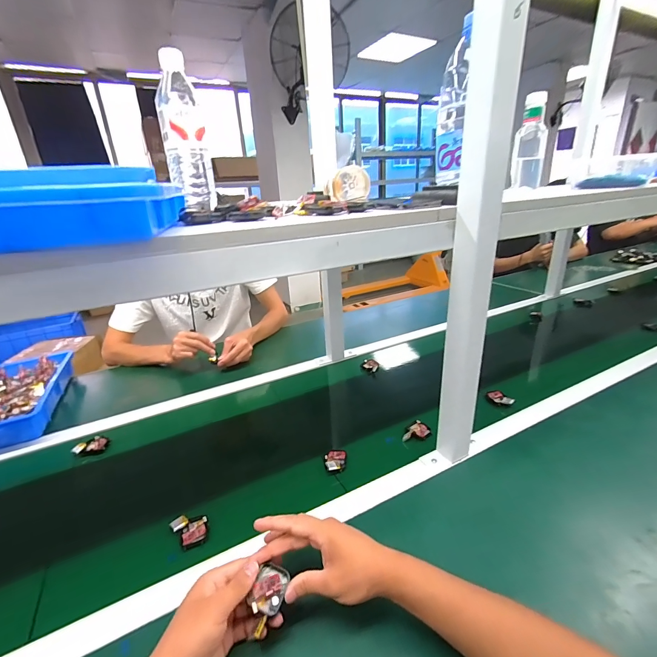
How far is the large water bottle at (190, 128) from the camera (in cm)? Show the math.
Endpoints: (166, 46), (199, 211)
Physical size ≈ 25.1 cm
Size in pixels = √((199 - 166)² + (211 - 46)²) = 168 px
Focal length ≈ 340 px
Distance = focal length · physical size / size in pixels = 340 · 25.1 / 168 = 50.8 cm
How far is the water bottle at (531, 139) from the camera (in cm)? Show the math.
Endpoints: (538, 91), (524, 187)
Physical size ≈ 23.0 cm
Size in pixels = √((538 - 524)² + (187 - 91)²) = 97 px
Distance = focal length · physical size / size in pixels = 340 · 23.0 / 97 = 80.6 cm
